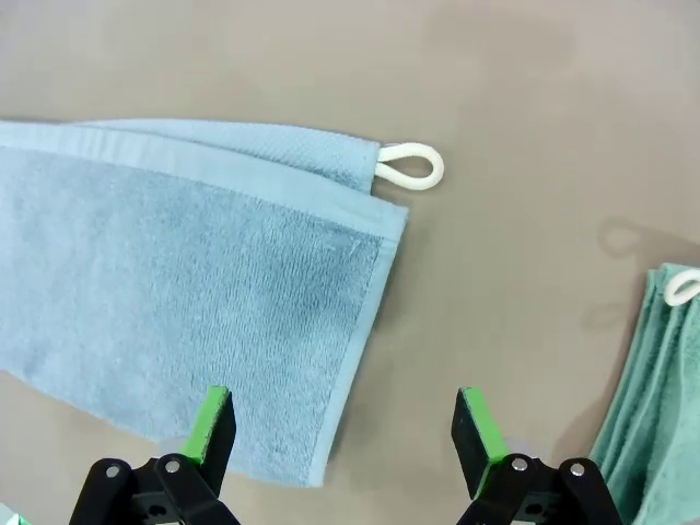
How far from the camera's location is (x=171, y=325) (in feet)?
0.661

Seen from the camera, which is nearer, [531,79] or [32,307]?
[531,79]

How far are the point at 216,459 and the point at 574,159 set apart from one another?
0.653 feet

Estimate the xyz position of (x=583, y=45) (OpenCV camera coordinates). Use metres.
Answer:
(0.123, -0.119, 0.160)

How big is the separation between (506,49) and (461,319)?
5.43 inches

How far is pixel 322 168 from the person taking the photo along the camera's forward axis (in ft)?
0.596

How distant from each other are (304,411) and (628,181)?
21.2 centimetres

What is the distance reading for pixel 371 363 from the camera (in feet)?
0.644

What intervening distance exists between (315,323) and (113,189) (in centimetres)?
13.7

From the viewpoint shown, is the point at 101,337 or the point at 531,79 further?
the point at 101,337

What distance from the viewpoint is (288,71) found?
17.6 centimetres

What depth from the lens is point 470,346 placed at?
0.190 meters

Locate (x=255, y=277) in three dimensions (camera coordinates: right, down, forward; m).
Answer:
(-0.048, 0.003, 0.193)

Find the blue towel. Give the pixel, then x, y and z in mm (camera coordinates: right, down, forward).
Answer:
(186, 284), at (-87, 7, 197)

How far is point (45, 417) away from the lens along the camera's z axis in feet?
0.749

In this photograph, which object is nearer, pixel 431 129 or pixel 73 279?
pixel 431 129

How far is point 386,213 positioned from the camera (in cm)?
17.9

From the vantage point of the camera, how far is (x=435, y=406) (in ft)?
0.646
